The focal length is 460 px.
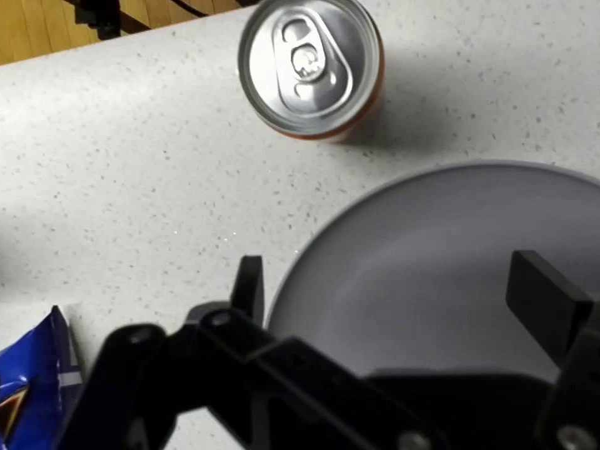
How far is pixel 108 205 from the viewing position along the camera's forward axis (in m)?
0.31

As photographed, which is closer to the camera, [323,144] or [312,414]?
[312,414]

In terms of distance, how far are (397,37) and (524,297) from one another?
17.0 cm

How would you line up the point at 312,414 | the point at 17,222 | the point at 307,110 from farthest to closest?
the point at 17,222 → the point at 307,110 → the point at 312,414

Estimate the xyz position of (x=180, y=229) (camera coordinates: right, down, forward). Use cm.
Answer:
(-7.8, 0.3, 30.0)

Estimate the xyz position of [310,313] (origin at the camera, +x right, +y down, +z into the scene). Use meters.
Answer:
(0.006, 0.055, 0.287)

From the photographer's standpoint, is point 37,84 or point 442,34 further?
point 37,84

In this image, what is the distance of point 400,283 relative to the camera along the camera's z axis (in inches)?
10.91

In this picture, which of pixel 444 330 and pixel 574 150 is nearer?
pixel 574 150

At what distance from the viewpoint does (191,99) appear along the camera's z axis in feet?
0.93

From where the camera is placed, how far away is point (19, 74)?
302mm

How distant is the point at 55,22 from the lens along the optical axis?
122.0 centimetres

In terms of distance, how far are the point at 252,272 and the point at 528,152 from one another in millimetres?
190

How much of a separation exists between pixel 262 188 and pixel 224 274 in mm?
63

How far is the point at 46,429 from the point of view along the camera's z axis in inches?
11.45

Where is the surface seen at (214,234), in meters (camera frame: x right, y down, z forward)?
(-0.055, 0.006, 0.297)

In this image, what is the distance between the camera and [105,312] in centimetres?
32.0

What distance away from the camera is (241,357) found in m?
0.10

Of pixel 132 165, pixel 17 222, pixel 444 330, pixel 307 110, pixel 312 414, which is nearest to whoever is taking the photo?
pixel 312 414

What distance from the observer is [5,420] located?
0.28 meters

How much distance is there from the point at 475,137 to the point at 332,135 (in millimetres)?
121

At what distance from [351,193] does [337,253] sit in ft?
0.12
